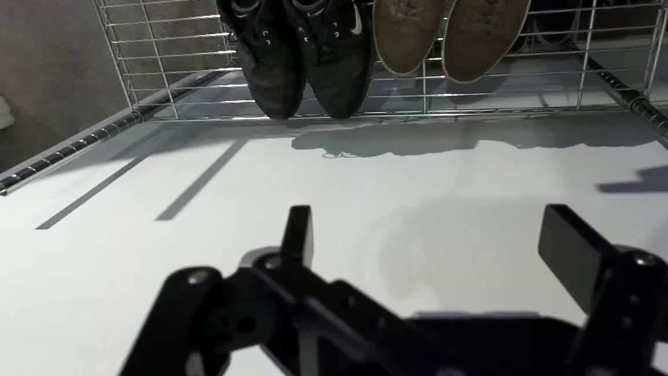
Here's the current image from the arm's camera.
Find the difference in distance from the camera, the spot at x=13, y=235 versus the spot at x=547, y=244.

44.2 cm

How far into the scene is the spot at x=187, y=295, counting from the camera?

10.3 cm

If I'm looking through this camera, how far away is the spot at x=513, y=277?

41.2 cm

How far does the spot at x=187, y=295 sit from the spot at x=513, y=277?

38.0 cm

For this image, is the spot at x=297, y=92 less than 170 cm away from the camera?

Yes

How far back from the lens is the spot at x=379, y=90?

99.6 cm

